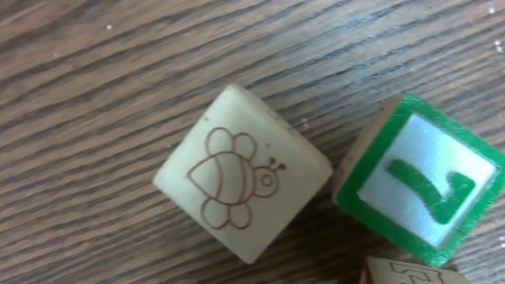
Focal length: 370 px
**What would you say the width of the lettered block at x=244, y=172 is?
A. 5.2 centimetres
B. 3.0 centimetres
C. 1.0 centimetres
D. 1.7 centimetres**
B

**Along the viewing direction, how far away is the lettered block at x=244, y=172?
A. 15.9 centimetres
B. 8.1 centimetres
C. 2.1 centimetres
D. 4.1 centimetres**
B

